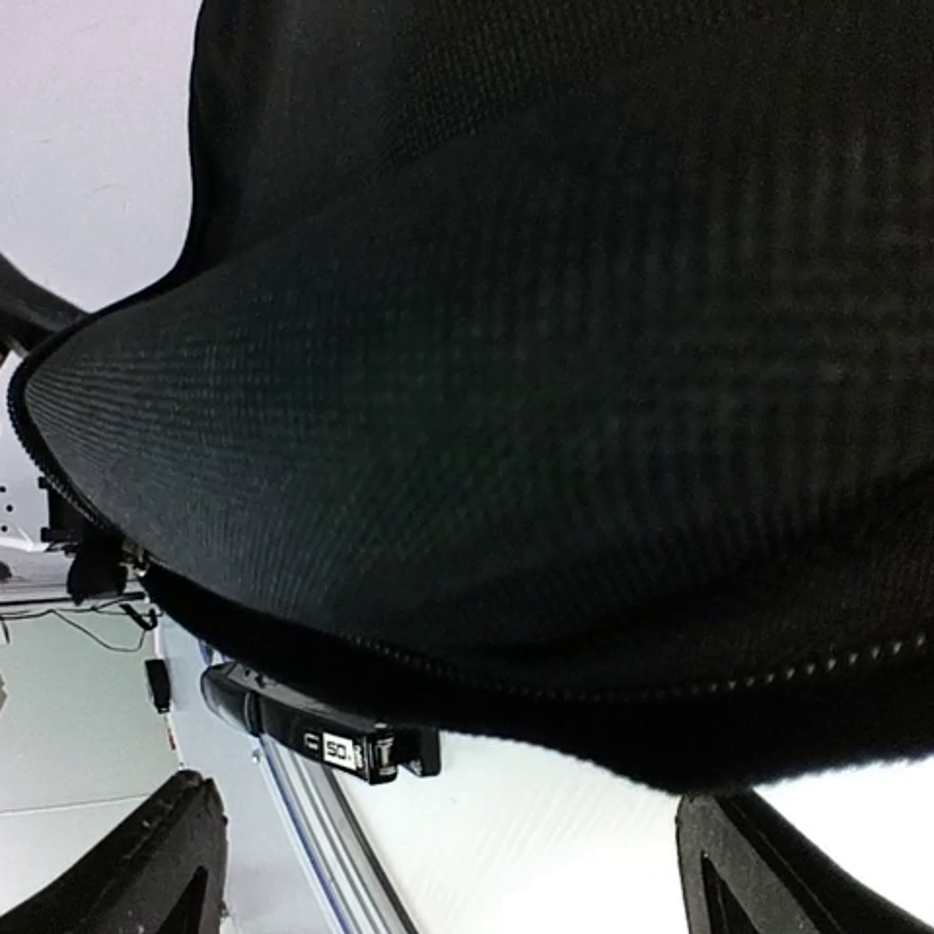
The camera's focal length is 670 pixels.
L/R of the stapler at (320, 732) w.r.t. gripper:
left
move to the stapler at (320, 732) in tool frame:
left by 0.061 m, down by 0.133 m and forward by 0.129 m
